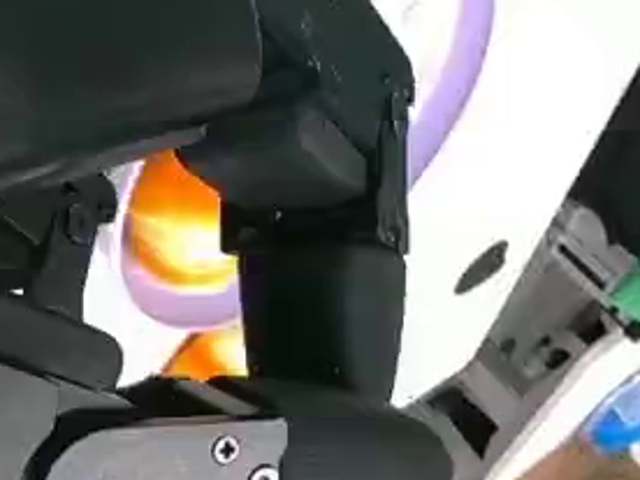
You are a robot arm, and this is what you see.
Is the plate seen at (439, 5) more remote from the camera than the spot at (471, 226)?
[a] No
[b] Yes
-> a
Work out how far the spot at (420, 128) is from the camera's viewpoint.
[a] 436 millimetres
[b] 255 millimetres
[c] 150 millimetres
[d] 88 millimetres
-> a
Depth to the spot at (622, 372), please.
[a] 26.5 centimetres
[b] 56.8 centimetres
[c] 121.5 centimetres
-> c
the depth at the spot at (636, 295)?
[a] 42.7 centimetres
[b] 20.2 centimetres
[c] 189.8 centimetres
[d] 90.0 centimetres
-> d
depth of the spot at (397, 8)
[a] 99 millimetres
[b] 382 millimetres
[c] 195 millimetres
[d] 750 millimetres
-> b
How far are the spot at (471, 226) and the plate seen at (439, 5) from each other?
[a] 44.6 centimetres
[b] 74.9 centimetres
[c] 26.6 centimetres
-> c
